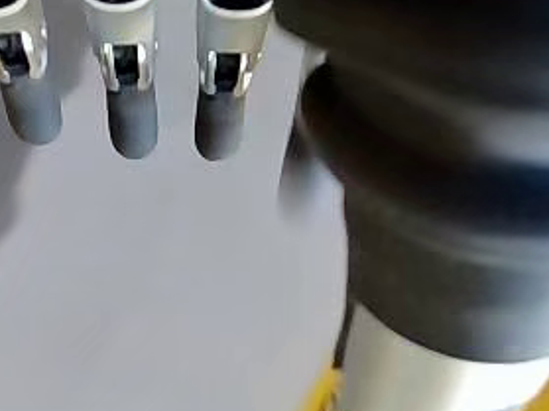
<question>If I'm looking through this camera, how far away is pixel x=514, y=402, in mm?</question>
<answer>83 millimetres</answer>
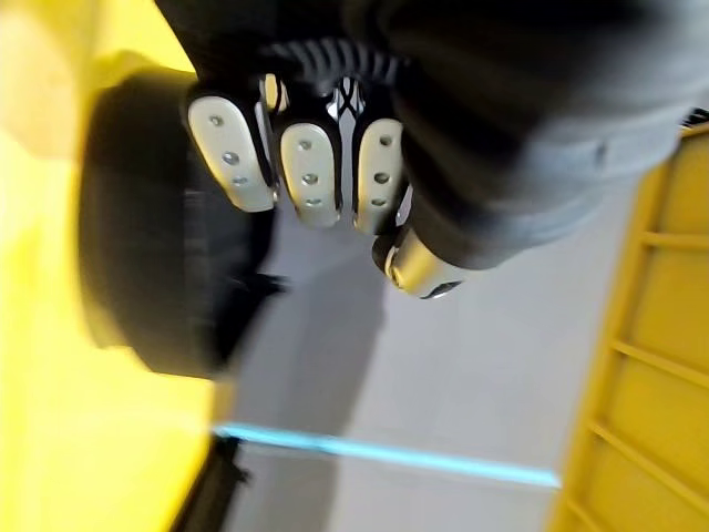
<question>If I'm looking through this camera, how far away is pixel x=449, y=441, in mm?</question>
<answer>909 millimetres</answer>
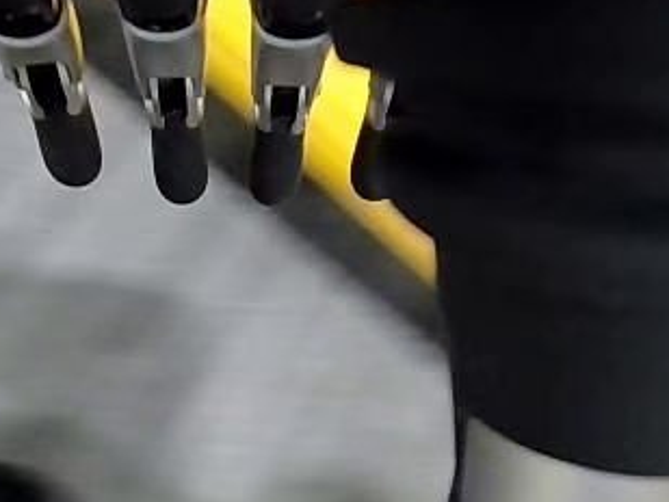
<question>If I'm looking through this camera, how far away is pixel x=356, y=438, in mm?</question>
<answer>559 millimetres</answer>
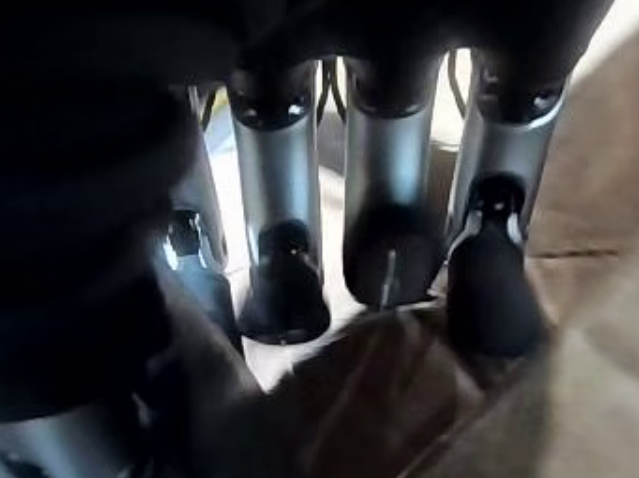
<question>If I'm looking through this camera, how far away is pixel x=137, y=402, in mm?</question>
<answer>68 millimetres</answer>
